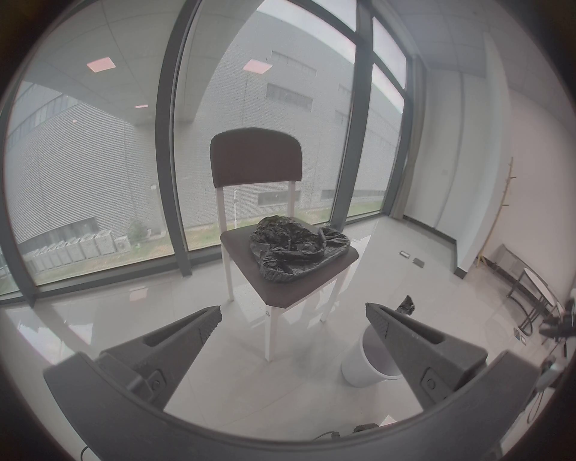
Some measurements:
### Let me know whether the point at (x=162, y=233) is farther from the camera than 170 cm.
no

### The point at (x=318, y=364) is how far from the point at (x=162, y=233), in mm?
approx. 1099 mm

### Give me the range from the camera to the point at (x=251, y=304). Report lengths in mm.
approx. 764 mm

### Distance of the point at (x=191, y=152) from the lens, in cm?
approx. 73.2 cm

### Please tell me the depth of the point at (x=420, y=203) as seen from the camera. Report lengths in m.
approx. 2.185 m

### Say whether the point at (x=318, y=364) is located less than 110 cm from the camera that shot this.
yes

